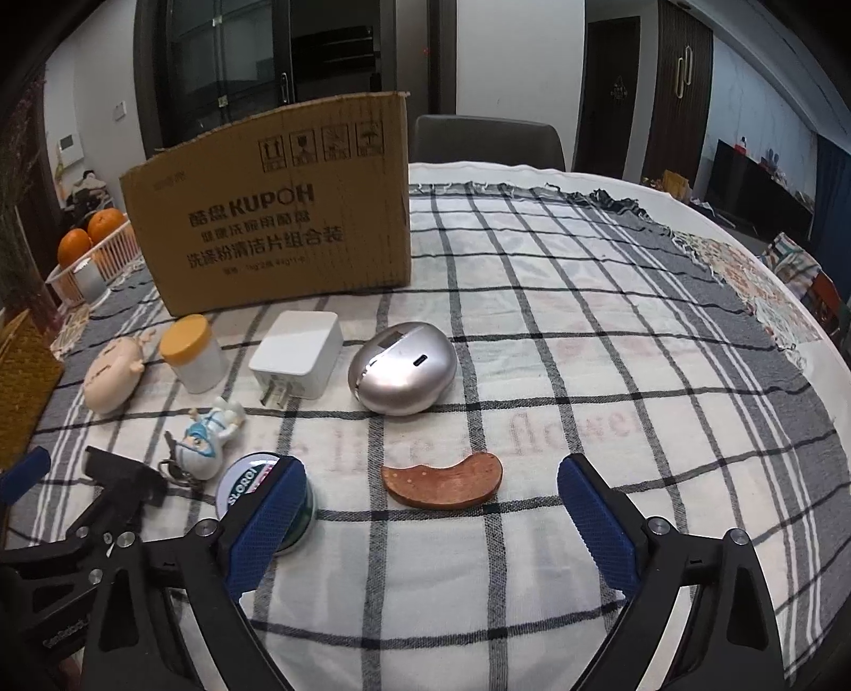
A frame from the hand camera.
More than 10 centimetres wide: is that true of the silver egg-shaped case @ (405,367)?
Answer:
no
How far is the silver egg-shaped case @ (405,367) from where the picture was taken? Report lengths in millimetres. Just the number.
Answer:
162
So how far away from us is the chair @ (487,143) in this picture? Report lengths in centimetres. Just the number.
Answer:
61.6
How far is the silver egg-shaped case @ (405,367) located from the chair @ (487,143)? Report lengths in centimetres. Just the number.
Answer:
69.7
